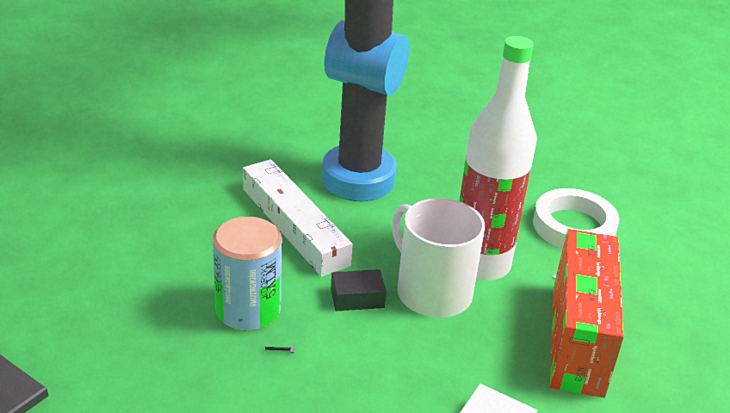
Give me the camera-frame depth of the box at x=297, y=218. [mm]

1174 millimetres.

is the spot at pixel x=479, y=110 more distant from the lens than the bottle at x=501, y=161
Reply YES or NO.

YES.

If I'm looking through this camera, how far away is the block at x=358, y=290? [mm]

1086 millimetres.

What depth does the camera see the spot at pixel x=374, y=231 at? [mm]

1223 millimetres.

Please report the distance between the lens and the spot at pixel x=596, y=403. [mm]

1005 millimetres.

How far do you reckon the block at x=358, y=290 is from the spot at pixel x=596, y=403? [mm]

289 millimetres.

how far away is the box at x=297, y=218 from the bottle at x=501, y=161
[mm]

271 millimetres.

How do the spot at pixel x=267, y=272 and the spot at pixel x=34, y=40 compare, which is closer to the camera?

The spot at pixel x=267, y=272.

